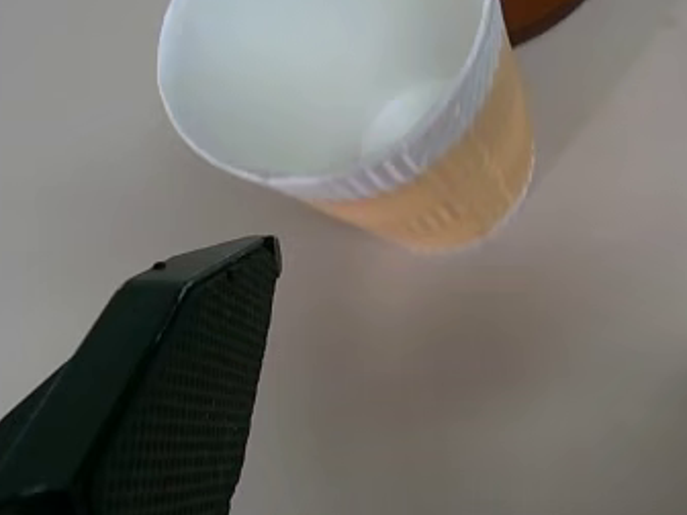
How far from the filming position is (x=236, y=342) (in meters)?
0.092

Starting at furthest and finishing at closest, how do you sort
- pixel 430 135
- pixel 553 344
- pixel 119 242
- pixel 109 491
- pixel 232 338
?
pixel 119 242, pixel 553 344, pixel 430 135, pixel 232 338, pixel 109 491

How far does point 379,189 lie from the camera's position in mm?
149

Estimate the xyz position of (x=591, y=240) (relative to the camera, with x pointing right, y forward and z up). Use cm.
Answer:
(6.7, 21.4, 0.5)

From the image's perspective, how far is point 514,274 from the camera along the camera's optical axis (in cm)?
22.0

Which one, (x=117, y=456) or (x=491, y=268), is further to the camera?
(x=491, y=268)

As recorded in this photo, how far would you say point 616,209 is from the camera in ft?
0.698

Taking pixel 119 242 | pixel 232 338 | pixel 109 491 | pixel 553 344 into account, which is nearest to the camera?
pixel 109 491

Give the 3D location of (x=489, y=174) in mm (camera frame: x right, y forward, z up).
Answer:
(32, 173, 18)

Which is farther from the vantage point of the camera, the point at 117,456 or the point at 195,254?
the point at 195,254

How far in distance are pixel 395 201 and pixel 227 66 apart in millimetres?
49

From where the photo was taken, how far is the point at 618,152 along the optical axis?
0.216 metres

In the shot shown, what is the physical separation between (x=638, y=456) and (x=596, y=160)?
3.16 inches

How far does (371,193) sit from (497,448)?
9.3cm

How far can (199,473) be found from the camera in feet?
0.264

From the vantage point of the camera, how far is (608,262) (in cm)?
21.1

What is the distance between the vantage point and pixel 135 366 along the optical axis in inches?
2.74

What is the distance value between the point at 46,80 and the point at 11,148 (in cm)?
2.7

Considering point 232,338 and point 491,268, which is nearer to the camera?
point 232,338

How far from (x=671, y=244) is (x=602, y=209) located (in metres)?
0.021

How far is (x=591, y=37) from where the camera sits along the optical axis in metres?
0.227

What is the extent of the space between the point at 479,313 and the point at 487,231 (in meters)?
0.024

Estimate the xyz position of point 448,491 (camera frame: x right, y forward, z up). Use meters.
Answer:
(0.028, 0.212, -0.061)
